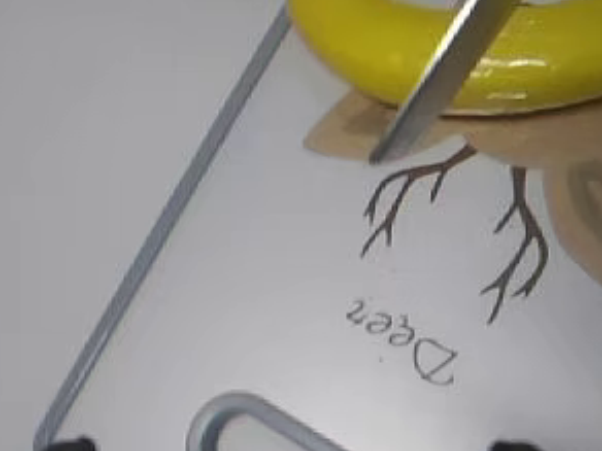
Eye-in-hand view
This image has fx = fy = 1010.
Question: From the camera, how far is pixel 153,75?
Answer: approx. 43.3 cm

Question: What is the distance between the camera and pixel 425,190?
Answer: approx. 38.0 cm

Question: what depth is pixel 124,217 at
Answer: approx. 41.8 cm

